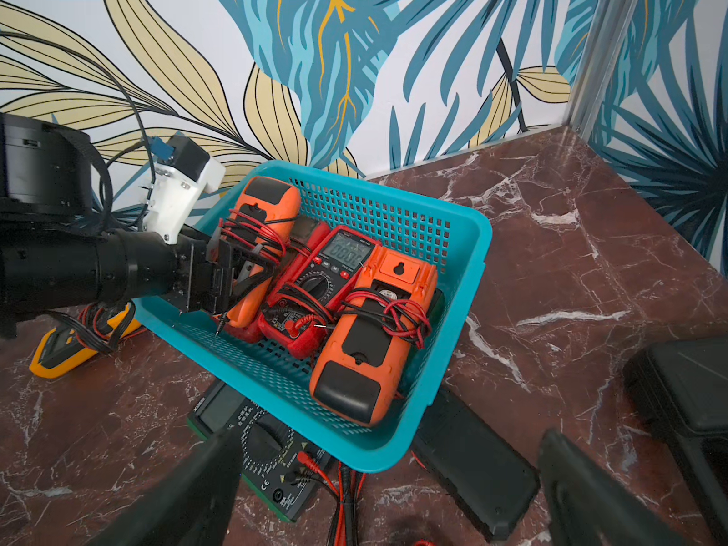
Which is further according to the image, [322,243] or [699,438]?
[322,243]

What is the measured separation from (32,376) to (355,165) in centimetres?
57.8

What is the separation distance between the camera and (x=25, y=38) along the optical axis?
38.4cm

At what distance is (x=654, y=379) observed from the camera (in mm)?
258

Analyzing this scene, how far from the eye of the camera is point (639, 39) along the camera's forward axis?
1.388 feet

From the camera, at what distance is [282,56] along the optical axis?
0.445 meters

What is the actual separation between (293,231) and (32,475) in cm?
40.7

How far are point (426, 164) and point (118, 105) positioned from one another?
479 millimetres

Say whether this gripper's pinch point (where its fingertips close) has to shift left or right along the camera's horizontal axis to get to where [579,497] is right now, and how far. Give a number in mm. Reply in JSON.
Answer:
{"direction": "right", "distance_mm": 46}

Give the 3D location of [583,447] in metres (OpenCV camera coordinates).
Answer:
(0.214, 0.159, 0.286)

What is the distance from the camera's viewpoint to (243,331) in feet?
1.279

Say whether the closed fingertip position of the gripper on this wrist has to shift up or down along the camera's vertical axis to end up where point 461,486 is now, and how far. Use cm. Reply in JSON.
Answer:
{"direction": "down", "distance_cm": 11.4}

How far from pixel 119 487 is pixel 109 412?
0.311ft

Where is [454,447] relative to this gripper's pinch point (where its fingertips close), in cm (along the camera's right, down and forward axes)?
(7.5, 9.6, 17.6)

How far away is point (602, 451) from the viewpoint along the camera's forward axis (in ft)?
0.923

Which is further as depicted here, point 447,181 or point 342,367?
point 447,181

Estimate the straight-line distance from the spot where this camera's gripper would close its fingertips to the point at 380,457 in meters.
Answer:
0.153

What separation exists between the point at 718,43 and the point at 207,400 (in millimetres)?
715

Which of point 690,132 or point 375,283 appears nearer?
point 375,283

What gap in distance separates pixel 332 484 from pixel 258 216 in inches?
10.96

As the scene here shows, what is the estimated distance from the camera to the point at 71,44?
1.327 feet

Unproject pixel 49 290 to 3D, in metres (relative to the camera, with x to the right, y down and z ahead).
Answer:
(-0.223, 0.012, 0.235)

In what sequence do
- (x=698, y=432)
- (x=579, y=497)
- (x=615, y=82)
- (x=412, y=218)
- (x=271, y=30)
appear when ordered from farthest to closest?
1. (x=615, y=82)
2. (x=271, y=30)
3. (x=412, y=218)
4. (x=698, y=432)
5. (x=579, y=497)

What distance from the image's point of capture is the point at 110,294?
26.9 cm

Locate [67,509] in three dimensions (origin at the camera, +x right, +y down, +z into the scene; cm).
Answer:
(-32.4, 24.2, 36.4)

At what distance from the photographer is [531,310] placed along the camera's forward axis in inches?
14.58

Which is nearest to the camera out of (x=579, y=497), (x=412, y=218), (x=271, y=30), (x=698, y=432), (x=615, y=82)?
(x=579, y=497)
